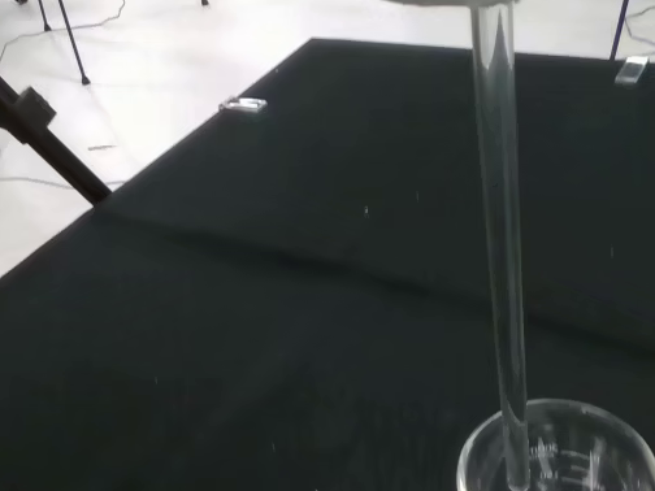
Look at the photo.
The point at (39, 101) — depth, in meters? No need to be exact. ~0.66 meters.
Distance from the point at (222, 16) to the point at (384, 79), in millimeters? ~2476 millimeters.
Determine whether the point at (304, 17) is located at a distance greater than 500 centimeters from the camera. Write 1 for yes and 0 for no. 0
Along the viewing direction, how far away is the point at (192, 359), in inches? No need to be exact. ~19 inches.
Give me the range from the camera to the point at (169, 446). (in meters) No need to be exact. ~0.44 meters.
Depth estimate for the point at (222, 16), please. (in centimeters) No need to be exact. ~308 centimeters.
